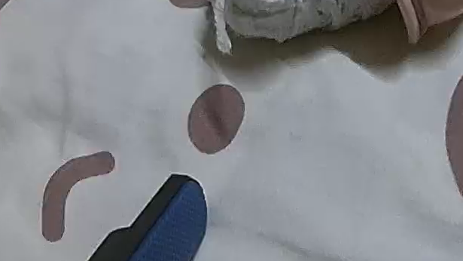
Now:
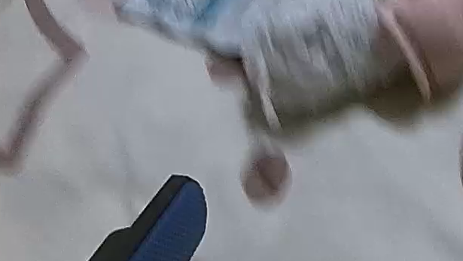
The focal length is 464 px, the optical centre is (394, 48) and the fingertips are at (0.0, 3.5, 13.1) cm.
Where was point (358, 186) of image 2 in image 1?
[322, 138]
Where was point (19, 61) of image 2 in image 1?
out of view
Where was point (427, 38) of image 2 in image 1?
out of view
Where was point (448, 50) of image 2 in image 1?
out of view
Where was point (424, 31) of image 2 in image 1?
out of view
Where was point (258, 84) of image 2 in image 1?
[216, 7]
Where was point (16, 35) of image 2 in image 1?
out of view
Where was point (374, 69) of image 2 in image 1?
[355, 3]
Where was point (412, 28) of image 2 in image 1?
out of view
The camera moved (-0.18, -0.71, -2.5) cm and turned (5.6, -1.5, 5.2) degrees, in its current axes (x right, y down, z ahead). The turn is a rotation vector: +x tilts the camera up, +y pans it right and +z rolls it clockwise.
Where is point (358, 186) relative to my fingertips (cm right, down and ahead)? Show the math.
Same point in image 1: (322, 138)
Lens distortion: small
Corrected for the turn = (322, 138) rotated by (-5.6, 1.5, -5.2) degrees = (343, 191)
Disparity in x = 343 - 358 = -15 px
Pixels from centre = 343 - 394 = -51 px
Depth = (focal length * move right - pixels from centre * move ahead) / disparity = (464 * (-0.18) - (-51) * (-2.5)) / (-15) = (-83.52 - 127.5) / (-15) = -211.02 / (-15) = 14.1 cm
Right of the camera = (x - centre x) * depth / focal length = (358 - 394) * 14.1 / 464 = -1.1 cm
Down from the camera = (y - centre y) * depth / focal length = (186 - 48) * 14.1 / 464 = 4.2 cm
From the fingertips = (right, down, depth) - fingertips = (-1.1, 4.2, 14.1) - (0.0, 3.5, 13.1) = (-1.1, 0.7, 1.0) cm
Between the fingers? maybe
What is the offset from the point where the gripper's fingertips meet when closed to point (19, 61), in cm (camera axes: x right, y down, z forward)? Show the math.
Same point in image 1: out of view, so can't triangulate
Depth by eye ~ 17.5 cm
Right of the camera ~ -18.7 cm
Down from the camera ~ 0.6 cm
From the fingertips = (right, down, depth) - fingertips = (-18.7, 0.6, 17.5) - (0.0, 3.5, 13.1) = (-18.7, -2.9, 4.4) cm
Between the fingers? no
